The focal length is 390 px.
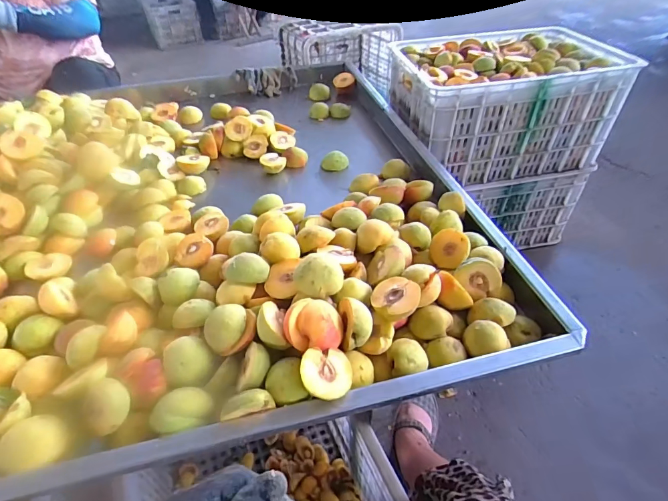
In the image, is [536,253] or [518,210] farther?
[536,253]

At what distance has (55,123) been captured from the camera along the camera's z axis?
2.763 ft

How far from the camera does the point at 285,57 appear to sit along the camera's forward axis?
1.48 meters

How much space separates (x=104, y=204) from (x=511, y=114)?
3.127ft

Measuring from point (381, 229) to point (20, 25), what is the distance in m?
1.37

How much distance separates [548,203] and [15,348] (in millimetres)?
1394

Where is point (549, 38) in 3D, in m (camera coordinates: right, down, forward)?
(0.667, -0.657, 1.218)

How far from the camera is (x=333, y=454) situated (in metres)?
0.82

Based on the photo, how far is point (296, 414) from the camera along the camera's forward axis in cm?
42.2

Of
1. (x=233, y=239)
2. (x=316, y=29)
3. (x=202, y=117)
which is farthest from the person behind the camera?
(x=316, y=29)

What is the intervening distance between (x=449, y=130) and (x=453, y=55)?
0.27 metres

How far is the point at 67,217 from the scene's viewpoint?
27.18 inches

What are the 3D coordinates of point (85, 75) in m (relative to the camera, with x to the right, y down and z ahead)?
(-0.793, -0.558, 1.248)

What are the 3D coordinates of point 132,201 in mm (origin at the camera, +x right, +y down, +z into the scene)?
(-385, -94, 744)

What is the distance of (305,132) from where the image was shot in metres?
1.10

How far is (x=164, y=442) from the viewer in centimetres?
40.0

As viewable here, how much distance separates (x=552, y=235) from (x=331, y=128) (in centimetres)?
89.9

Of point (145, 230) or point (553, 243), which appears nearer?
point (145, 230)

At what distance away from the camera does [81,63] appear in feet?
4.09

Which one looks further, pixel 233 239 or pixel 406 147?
pixel 406 147

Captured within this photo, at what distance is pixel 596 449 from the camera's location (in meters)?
0.85

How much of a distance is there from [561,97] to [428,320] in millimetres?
792

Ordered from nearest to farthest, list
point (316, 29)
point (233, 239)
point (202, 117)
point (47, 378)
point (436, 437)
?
point (47, 378) < point (233, 239) < point (436, 437) < point (202, 117) < point (316, 29)
